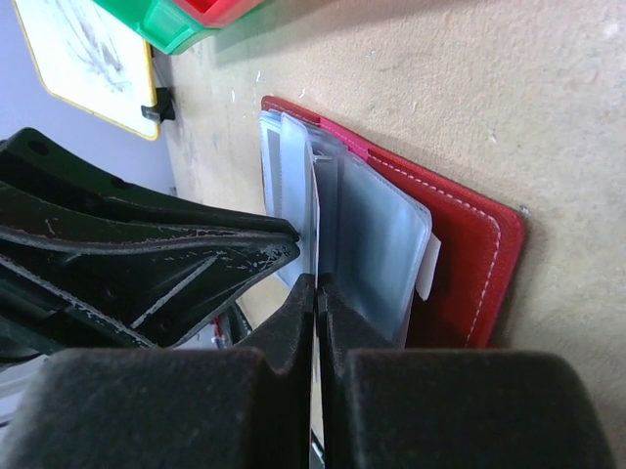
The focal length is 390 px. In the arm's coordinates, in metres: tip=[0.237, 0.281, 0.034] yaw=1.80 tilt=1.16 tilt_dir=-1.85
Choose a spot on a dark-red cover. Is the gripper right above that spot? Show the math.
Dark-red cover: at (479, 232)
Going straight down, the gripper lands at: (345, 272)
Gap right in the image ≈ 0.054 m
Gap up in the image ≈ 0.037 m
Image right, in the arm's axes = (cos(yaw), sin(yaw)) = (cos(1.80), sin(1.80)) = (-0.227, 0.974)
Image up, in the arm's axes = (-sin(yaw), cos(yaw)) = (-0.974, -0.227)
Move = gap right × image right + gap up × image up = 0.054 × (-0.227, 0.974) + 0.037 × (-0.974, -0.227) = (-0.048, 0.044) m
New position = tip + move = (0.237, 0.281) + (-0.048, 0.044) = (0.189, 0.325) m
Distance to move = √((-0.048)² + 0.044²) = 0.065 m
Lined up (within 0.02 m)? 0.065 ≥ 0.02, so no
